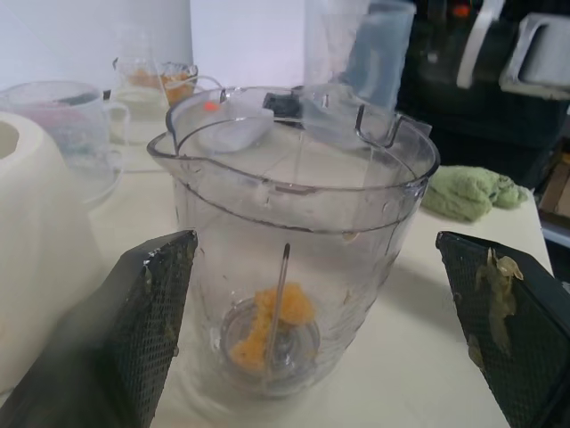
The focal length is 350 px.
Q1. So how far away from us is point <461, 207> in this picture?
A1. about 0.458 meters

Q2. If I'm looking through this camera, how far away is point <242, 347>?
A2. about 0.195 meters

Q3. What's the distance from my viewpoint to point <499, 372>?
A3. about 0.073 meters

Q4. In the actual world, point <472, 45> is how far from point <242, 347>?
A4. about 0.273 meters

